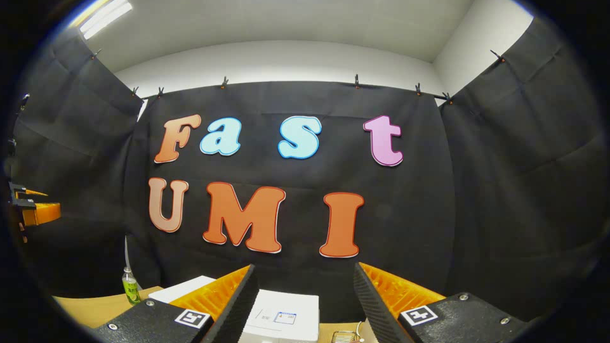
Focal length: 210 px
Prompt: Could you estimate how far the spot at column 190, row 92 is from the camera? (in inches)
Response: 41.3 inches

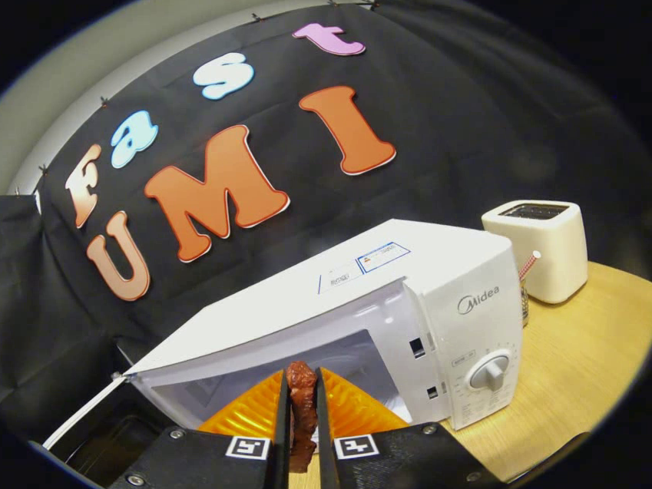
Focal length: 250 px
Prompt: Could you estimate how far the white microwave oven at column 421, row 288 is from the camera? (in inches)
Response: 5.3 inches

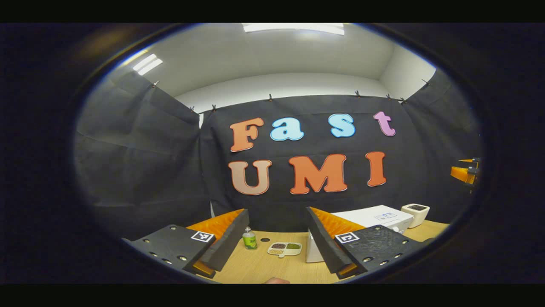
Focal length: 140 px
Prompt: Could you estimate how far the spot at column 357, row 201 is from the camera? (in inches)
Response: 25.5 inches

